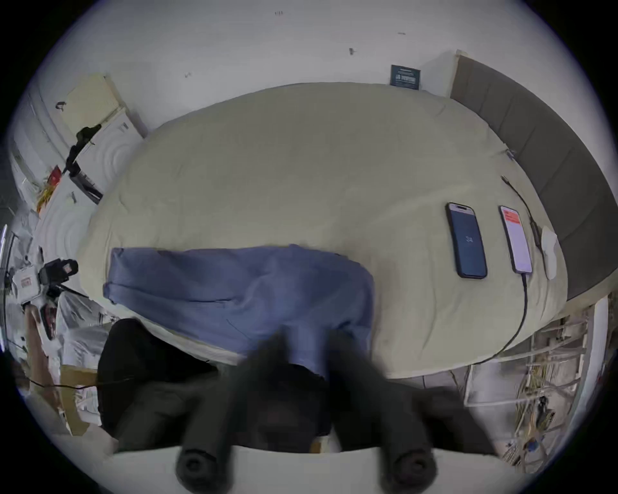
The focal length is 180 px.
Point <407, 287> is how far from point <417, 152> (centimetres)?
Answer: 32.9 cm
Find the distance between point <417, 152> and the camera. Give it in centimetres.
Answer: It's roughly 35.3 cm from the lens.
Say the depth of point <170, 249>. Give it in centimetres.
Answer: 31.7 cm, roughly.
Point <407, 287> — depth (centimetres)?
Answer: It's 24.2 cm away.
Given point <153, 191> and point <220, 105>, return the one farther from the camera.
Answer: Looks like point <220, 105>.
